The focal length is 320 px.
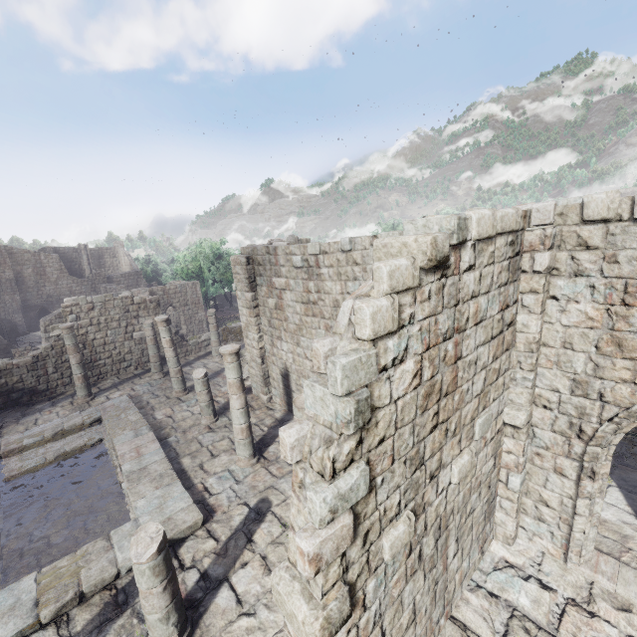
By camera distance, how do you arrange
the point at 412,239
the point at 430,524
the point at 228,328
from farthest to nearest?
the point at 228,328 → the point at 430,524 → the point at 412,239

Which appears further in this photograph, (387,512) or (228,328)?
(228,328)

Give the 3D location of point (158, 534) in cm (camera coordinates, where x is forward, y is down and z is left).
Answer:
(535, 364, 268)

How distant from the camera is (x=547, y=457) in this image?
611 cm

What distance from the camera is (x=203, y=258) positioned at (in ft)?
140

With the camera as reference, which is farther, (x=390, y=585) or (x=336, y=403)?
(x=390, y=585)

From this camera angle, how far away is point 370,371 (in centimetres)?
331

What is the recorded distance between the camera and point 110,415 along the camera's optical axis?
13508mm

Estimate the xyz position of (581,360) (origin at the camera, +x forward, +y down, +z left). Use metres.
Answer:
(5.40, 0.72, -4.46)

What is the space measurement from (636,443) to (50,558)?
1651 cm

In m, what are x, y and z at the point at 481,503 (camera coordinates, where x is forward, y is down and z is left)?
(6.15, 3.57, -3.14)

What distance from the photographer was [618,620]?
5398 millimetres

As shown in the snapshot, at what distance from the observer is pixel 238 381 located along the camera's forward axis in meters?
9.70

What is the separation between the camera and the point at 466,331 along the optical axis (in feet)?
15.0

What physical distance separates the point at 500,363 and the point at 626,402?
1868 millimetres

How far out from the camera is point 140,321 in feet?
64.3

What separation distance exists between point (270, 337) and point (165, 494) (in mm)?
6379

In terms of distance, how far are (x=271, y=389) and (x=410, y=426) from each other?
1107 centimetres

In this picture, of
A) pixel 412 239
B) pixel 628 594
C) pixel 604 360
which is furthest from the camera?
pixel 628 594

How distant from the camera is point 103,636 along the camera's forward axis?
589cm

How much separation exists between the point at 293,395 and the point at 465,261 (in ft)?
32.5

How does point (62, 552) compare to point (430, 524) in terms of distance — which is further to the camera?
point (62, 552)

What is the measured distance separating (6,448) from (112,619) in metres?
9.84
